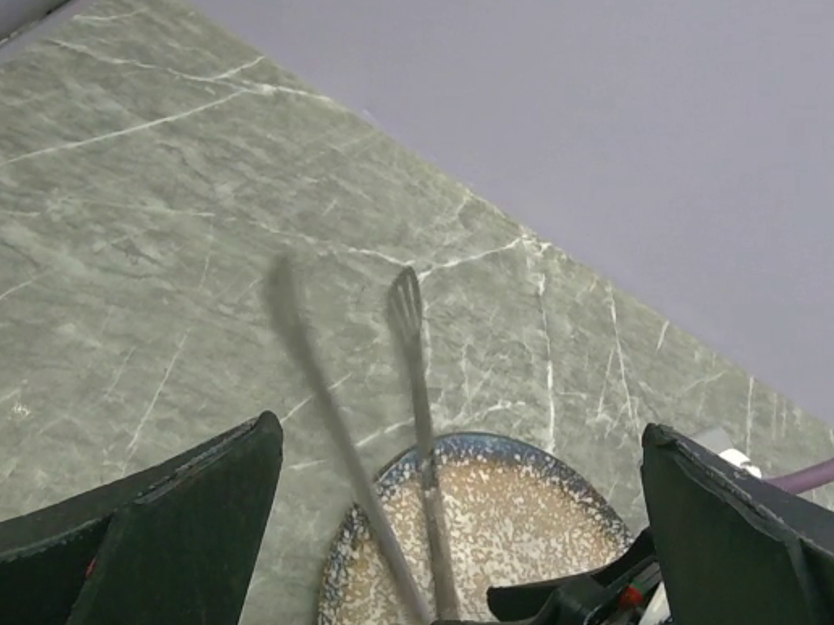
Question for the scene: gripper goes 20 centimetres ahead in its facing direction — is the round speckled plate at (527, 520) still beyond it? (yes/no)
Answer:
no
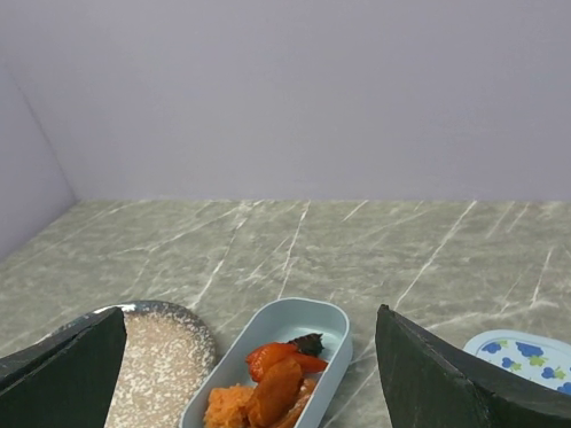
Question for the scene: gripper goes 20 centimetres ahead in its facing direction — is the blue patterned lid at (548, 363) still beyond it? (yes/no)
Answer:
no
